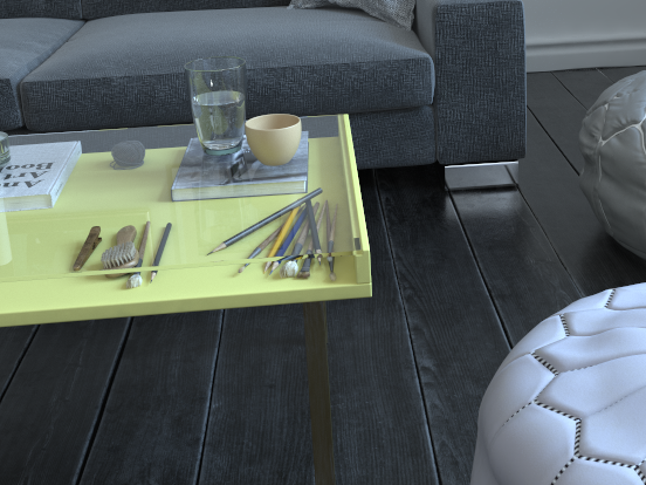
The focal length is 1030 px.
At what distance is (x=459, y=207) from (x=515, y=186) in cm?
20

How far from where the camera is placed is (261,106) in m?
2.41

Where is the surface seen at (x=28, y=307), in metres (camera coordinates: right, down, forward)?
(-0.36, 0.07, 1.32)

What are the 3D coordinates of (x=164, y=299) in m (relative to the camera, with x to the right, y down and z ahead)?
(-0.19, 0.07, 1.32)

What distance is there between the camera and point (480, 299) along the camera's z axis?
2.03 metres

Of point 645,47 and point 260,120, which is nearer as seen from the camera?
point 260,120

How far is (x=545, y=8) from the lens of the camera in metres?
3.52

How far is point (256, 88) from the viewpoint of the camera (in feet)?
7.85

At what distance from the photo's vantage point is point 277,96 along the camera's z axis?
7.87 ft

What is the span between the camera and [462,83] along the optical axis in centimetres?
244

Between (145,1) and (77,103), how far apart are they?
754 mm

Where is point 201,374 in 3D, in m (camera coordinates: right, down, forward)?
(-0.21, 0.22, 1.86)

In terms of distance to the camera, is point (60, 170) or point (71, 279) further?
point (60, 170)

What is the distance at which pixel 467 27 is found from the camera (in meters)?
2.38

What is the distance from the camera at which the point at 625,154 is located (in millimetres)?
1990

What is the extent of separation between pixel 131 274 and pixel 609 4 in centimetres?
262

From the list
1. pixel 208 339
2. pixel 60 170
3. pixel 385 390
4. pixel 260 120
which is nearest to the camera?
pixel 260 120

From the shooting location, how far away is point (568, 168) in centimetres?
267

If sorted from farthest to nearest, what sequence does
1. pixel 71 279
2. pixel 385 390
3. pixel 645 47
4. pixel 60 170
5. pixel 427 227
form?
pixel 60 170 > pixel 645 47 > pixel 427 227 > pixel 385 390 > pixel 71 279

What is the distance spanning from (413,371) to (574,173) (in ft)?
3.39

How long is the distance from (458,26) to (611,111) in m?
0.47

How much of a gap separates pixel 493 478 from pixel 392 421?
58 cm

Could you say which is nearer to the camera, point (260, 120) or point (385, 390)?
point (260, 120)
